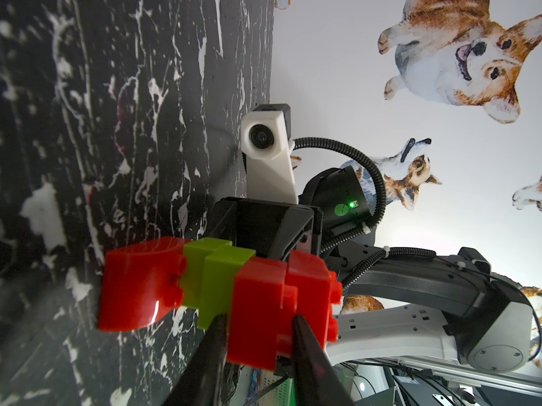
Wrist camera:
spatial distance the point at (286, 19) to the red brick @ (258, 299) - 0.610 m
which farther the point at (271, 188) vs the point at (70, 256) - the point at (271, 188)
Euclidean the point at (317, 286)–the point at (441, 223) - 0.676 m
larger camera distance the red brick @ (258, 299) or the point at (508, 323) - the point at (508, 323)
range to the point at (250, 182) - 0.199 m
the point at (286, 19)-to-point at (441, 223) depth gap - 0.104 m
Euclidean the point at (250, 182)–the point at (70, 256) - 0.139 m
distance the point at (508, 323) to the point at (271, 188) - 0.302 m
